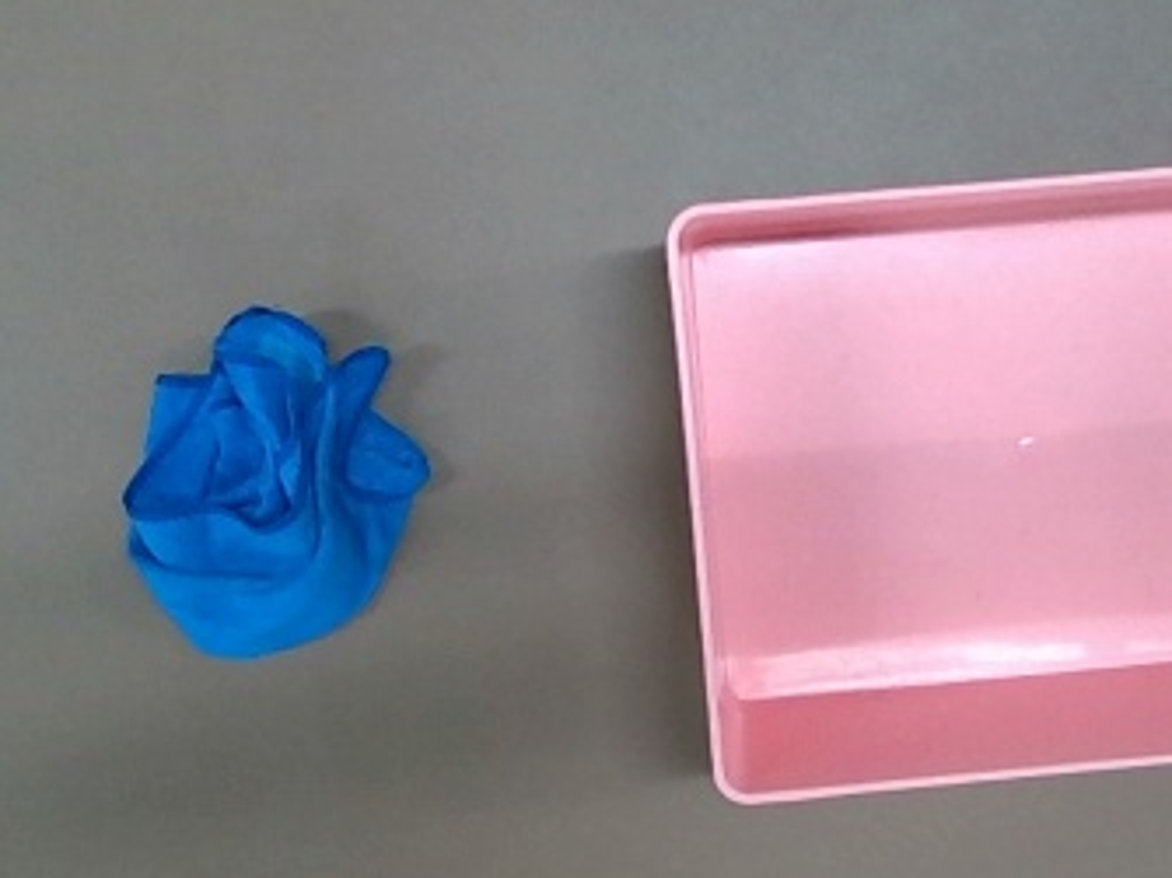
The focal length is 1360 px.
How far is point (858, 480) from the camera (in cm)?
62.8
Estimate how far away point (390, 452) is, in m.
0.616
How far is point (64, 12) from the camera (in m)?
0.597
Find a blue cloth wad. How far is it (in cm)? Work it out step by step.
Pixel: (267, 484)
Endpoints: (213, 651), (324, 342)
Size in pixels = √((324 − 213)² + (651 − 342)²) = 328 px
Real size ≈ 15.3 cm
Depth = focal length × real size ÷ size in pixels = 1360 × 15.3 ÷ 328 = 63.4 cm
